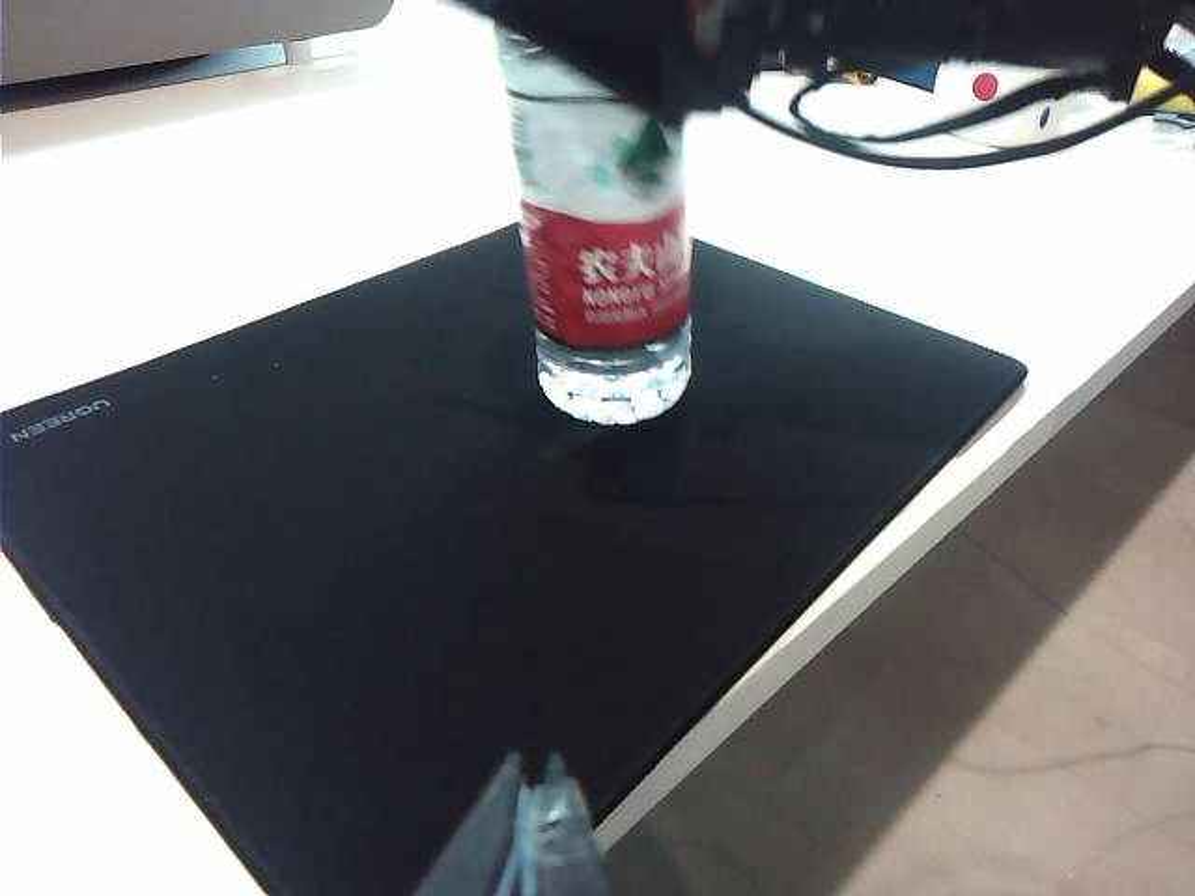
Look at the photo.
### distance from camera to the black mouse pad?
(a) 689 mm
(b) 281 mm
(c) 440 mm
(b) 281 mm

